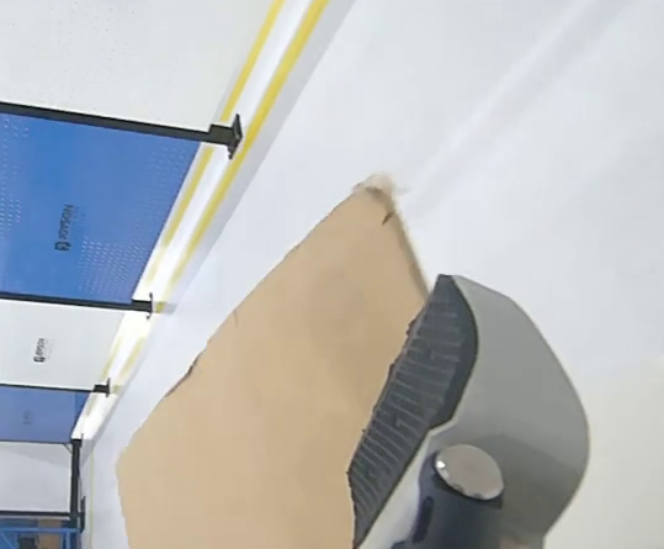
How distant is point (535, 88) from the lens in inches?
45.63

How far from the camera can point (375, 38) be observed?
166.3 cm

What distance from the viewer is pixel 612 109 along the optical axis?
3.362 ft

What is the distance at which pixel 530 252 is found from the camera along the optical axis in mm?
1138

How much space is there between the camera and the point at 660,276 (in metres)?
0.938

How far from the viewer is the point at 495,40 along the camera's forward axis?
126.7cm

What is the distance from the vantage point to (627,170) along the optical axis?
0.994 meters
